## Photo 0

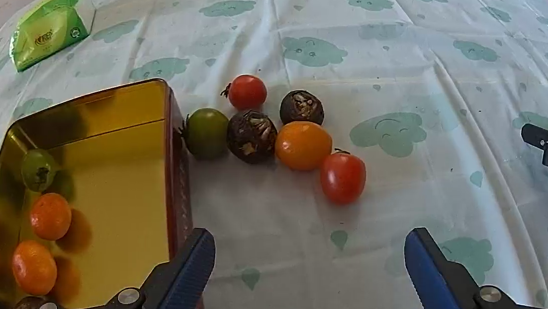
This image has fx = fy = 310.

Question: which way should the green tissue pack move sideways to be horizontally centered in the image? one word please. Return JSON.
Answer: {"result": "right"}

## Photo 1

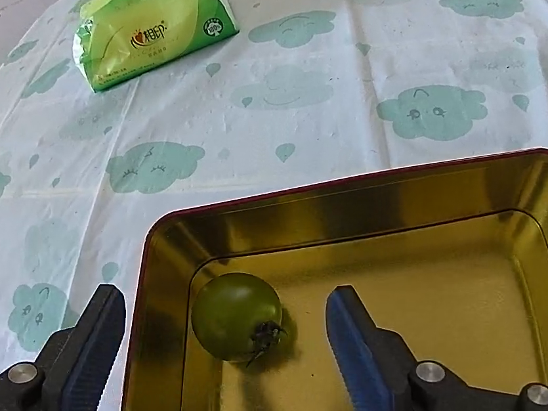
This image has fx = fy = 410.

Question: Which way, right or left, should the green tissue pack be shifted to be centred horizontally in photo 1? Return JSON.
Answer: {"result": "right"}

